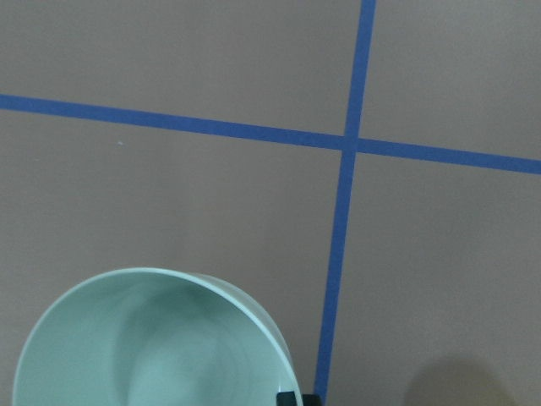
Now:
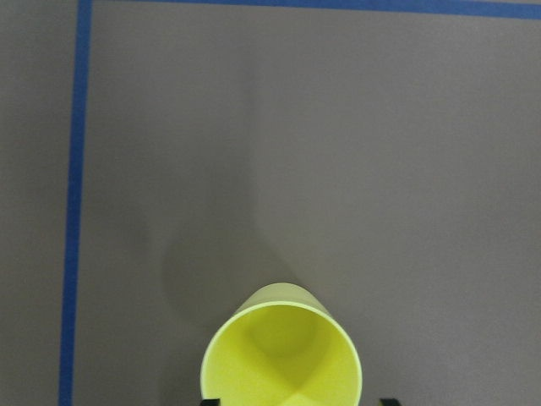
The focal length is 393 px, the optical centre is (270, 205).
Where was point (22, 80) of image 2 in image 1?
[281, 225]
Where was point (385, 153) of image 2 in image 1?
out of view
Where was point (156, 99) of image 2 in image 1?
[410, 252]
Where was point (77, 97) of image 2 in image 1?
[334, 245]
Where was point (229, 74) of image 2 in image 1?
[480, 234]
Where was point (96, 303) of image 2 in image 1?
out of view
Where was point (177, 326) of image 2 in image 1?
out of view
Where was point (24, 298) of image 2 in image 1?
out of view
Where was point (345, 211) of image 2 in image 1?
out of view
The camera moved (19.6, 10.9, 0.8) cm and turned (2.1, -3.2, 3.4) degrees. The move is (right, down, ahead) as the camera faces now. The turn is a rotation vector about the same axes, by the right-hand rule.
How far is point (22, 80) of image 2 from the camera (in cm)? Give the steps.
Same point in image 1: (281, 225)
Lens distortion: small
Corrected for the turn = (281, 225) rotated by (-2.1, 3.2, -3.4) degrees = (305, 238)
Parallax in x = 305 - 22 = 283 px
Pixels from centre = 305 - 270 = 35 px
Depth = (focal length * move right - pixels from centre * move ahead) / parallax = (393 * 19.6 - 35 * 0.8) / 283 = (7702.8 - 28) / 283 = 7674.8 / 283 = 27.1 cm
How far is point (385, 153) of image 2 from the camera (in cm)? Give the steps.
Same point in image 1: out of view, so can't triangulate
Depth by eye ~ 26.4 cm
